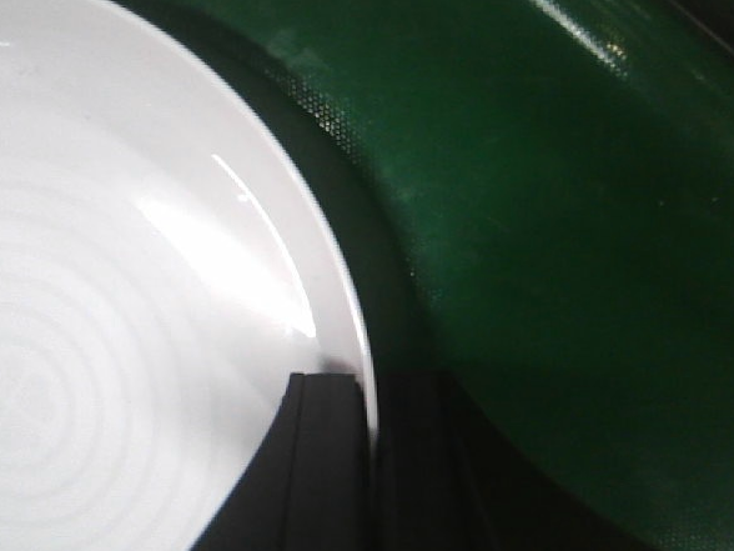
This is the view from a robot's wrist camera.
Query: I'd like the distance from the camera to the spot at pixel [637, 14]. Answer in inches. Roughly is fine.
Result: 4 in
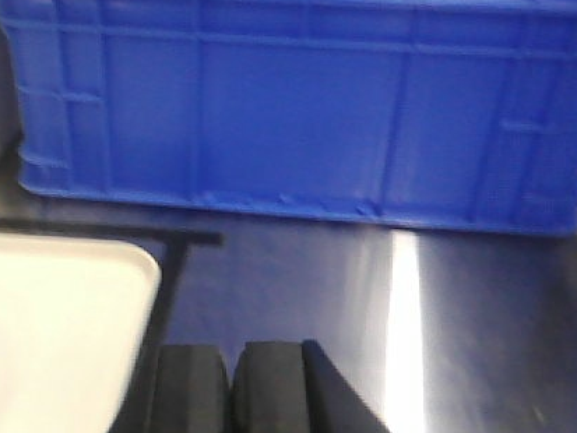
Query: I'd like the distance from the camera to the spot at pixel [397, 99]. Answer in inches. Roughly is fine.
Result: 18 in
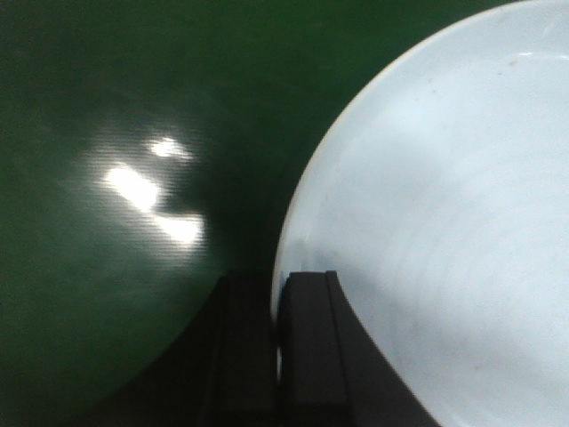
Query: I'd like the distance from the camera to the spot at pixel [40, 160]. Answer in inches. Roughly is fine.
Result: 5 in
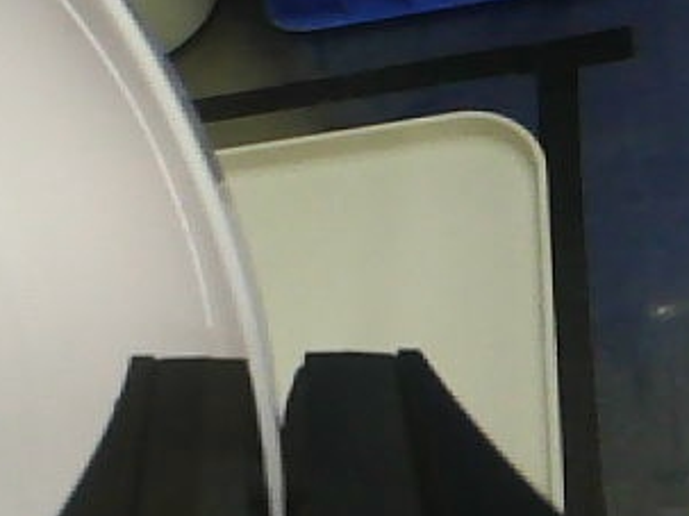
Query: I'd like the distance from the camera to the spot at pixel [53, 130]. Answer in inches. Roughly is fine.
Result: 6 in
